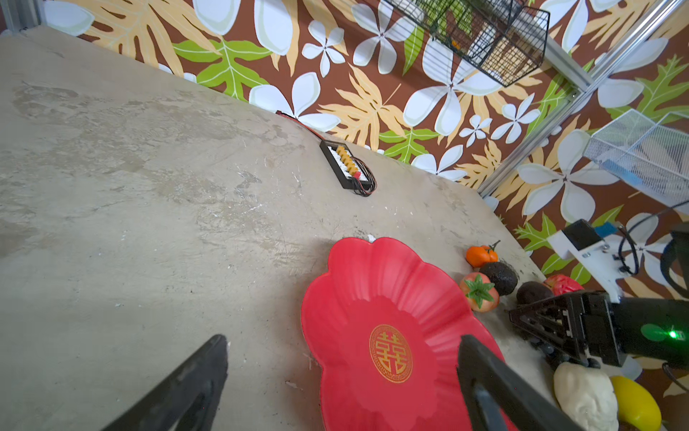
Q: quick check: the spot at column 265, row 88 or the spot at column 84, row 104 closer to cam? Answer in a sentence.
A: The spot at column 84, row 104 is closer.
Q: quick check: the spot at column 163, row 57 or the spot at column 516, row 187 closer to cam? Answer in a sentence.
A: The spot at column 163, row 57 is closer.
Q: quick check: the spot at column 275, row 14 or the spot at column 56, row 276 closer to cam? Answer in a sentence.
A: The spot at column 56, row 276 is closer.
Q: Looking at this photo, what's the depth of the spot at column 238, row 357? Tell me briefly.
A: 21.8 cm.
